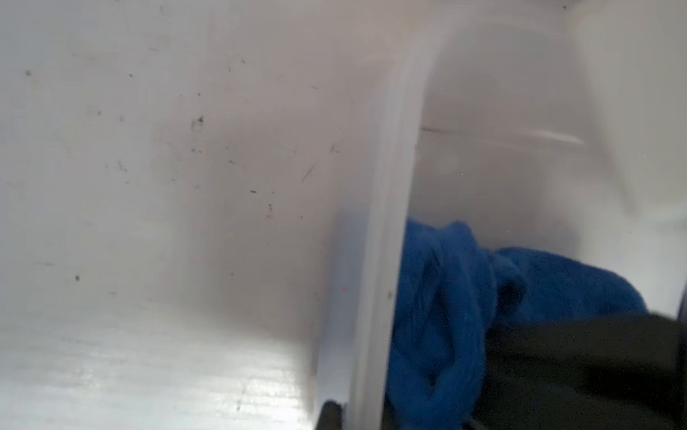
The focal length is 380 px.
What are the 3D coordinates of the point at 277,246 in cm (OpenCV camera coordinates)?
(-2.3, 1.0, 13.0)

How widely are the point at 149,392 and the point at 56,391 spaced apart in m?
0.025

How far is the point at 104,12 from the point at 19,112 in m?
0.035

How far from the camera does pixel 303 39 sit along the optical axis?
0.125 metres

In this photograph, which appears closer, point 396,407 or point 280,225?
point 396,407

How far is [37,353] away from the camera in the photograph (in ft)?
0.369

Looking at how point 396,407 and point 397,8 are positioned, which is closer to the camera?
point 396,407

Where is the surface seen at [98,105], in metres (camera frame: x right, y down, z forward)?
(-0.071, -0.030, 0.110)

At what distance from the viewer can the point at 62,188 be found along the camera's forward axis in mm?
110

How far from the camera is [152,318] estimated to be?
12.1 cm

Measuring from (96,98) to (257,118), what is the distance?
46mm

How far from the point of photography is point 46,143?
107 mm

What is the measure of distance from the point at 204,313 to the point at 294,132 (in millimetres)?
63

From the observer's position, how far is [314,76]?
12.7cm

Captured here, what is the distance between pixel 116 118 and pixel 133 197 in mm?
22

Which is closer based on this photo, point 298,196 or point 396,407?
point 396,407

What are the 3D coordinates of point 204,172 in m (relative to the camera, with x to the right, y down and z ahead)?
(-0.044, -0.013, 0.120)

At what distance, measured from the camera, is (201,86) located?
0.384 ft

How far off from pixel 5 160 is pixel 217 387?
0.089m

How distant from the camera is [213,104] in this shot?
0.390 feet

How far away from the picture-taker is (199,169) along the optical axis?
120 millimetres
